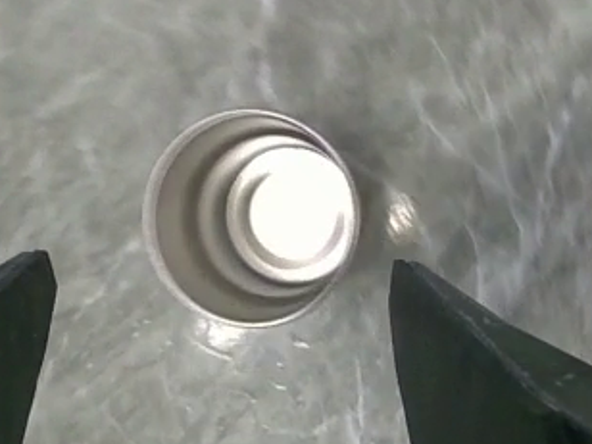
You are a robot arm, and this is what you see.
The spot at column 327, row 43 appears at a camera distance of 13.6 in.
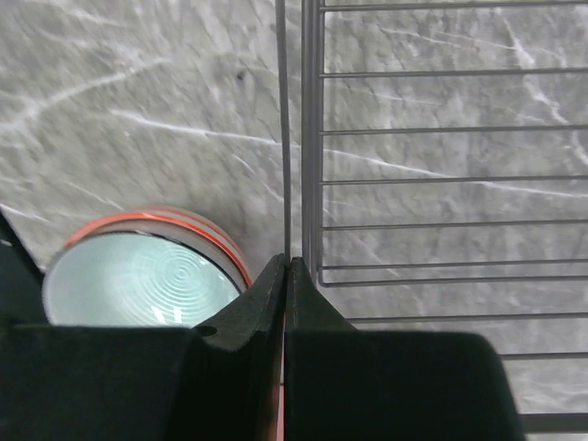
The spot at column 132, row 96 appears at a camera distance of 8.4 in.
